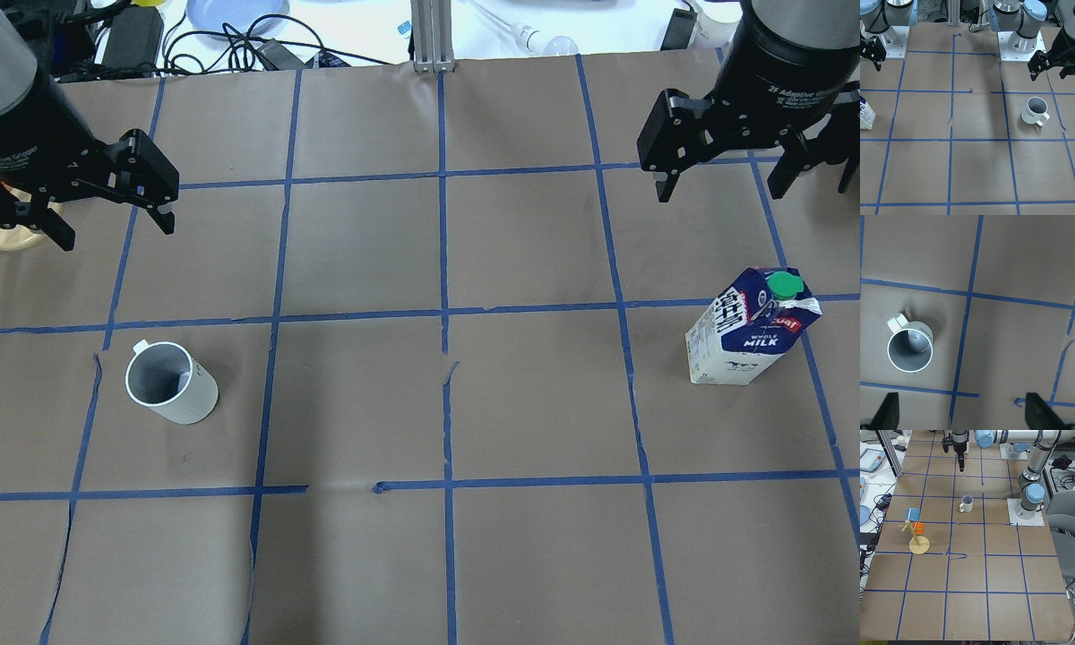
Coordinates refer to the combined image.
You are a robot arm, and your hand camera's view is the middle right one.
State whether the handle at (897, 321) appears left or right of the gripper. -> left
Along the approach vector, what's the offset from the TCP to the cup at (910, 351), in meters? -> approx. 0.309 meters
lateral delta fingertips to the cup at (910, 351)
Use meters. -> left 0.092 meters
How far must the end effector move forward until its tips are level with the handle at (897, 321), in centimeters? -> approx. 27.3 centimeters
